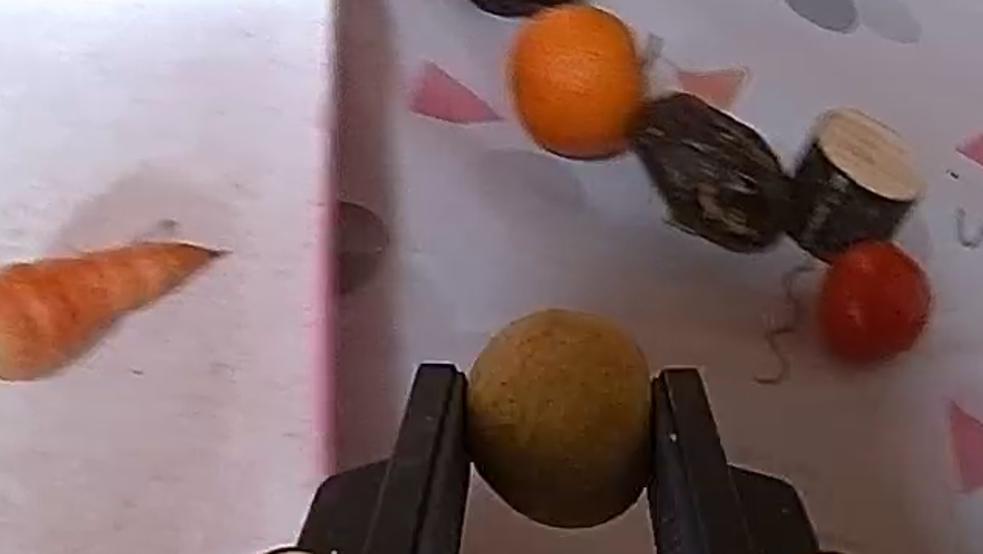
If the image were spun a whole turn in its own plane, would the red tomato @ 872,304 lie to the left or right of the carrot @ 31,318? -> right
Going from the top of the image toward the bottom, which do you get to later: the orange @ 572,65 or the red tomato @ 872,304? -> the red tomato
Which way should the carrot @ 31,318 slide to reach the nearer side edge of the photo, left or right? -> left
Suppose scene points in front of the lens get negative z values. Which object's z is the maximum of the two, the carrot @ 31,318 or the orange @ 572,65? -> the carrot
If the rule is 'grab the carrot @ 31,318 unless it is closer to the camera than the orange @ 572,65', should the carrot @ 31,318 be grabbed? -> no
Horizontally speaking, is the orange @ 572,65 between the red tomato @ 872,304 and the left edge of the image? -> yes
